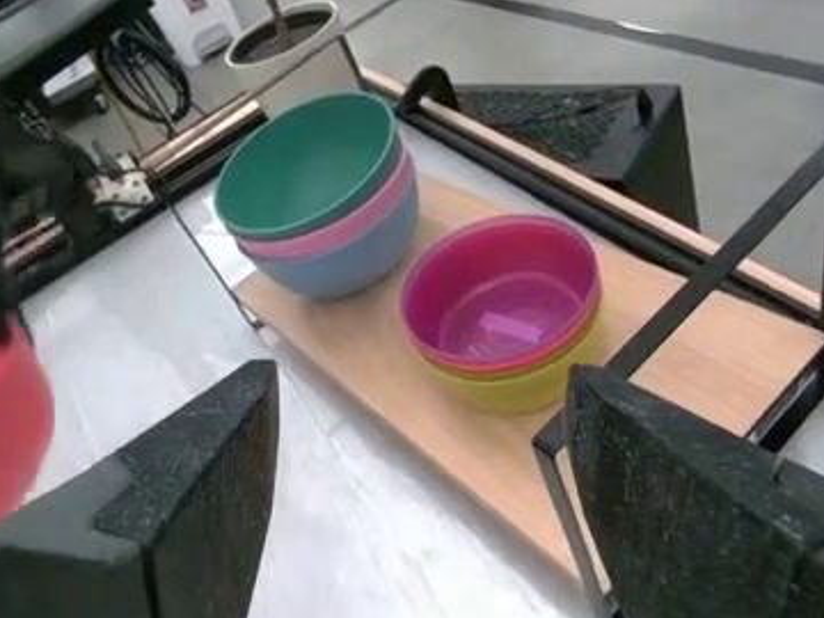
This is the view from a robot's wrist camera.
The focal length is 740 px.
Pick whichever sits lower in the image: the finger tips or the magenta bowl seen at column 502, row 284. The finger tips are lower in the image.
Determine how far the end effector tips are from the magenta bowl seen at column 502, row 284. The gap between the jaw tips and the magenta bowl seen at column 502, row 284 is about 39 cm.
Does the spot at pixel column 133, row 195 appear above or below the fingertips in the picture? The spot at pixel column 133, row 195 appears above the fingertips in the picture.
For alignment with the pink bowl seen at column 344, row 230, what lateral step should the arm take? The arm's lateral step to align the jaws with the pink bowl seen at column 344, row 230 is 2 cm left.
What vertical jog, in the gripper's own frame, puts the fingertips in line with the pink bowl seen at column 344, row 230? The gripper's vertical error to the pink bowl seen at column 344, row 230, expressed in its own frame, is 10 cm down.
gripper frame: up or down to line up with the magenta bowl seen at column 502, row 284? In the end effector's frame, pointing straight at the magenta bowl seen at column 502, row 284 requires the gripper to move down.
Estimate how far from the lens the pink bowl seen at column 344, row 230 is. From the lens, the pink bowl seen at column 344, row 230 is about 51 cm away.
